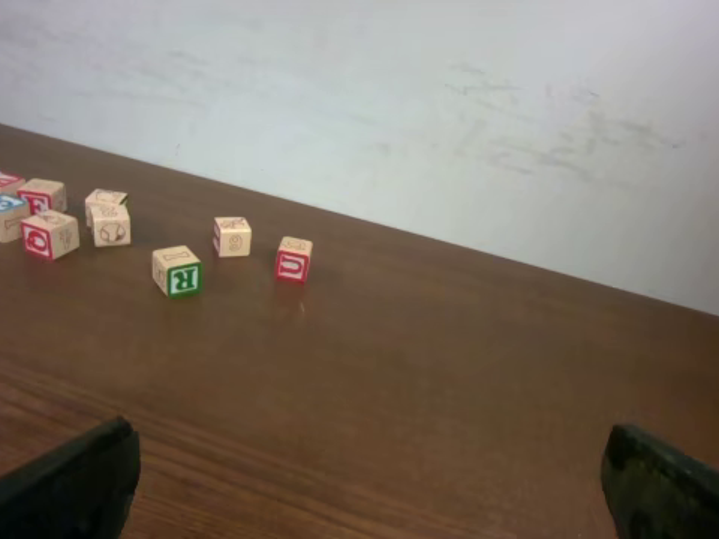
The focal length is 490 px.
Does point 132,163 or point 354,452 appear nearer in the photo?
point 354,452

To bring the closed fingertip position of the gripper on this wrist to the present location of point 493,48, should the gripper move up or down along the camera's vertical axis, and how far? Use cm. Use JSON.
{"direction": "up", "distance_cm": 27.2}

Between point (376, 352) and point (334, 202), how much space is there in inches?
11.12

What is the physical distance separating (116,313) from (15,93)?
0.461 m

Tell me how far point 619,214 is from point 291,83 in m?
0.421

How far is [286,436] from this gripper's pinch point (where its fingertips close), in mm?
234

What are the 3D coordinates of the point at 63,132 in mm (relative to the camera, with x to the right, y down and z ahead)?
(-401, -186, 662)

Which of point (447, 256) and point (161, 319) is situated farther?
point (447, 256)

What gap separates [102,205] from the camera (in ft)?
1.531

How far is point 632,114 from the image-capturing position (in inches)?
20.47

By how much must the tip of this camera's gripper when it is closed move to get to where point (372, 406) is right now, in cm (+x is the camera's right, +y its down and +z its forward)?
(0.8, 6.4, 25.5)

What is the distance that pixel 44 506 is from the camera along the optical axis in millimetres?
69

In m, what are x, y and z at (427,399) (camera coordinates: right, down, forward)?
(0.052, 0.098, 0.367)

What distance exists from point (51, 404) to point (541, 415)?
341 mm

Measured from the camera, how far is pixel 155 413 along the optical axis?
30.7cm

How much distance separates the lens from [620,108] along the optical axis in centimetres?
52.0

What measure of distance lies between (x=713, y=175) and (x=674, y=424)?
0.989ft

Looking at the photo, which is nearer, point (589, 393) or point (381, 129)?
point (589, 393)

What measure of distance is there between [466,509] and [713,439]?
0.251 meters

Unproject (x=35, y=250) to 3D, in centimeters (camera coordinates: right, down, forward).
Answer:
(-28.2, -1.6, 42.5)

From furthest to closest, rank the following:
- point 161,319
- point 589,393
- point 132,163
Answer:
point 132,163
point 589,393
point 161,319

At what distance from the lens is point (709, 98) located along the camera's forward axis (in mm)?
500

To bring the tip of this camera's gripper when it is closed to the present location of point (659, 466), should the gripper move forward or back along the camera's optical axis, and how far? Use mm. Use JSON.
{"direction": "back", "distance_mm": 19}

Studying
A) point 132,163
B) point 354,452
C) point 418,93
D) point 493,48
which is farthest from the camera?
point 132,163

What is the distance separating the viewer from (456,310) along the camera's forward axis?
0.489 m

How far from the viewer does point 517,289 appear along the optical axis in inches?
21.88

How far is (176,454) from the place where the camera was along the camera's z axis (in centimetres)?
28.5
